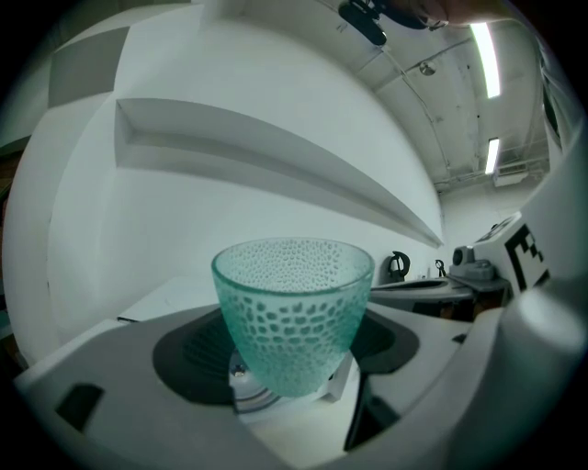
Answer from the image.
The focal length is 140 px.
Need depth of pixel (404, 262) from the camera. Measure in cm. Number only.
75.4
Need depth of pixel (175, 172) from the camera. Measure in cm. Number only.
33.4
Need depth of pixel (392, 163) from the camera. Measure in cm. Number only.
74.9
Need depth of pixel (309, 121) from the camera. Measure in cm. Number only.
40.6
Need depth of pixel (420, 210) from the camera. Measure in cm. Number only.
105.7
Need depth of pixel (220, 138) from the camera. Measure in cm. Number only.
38.3
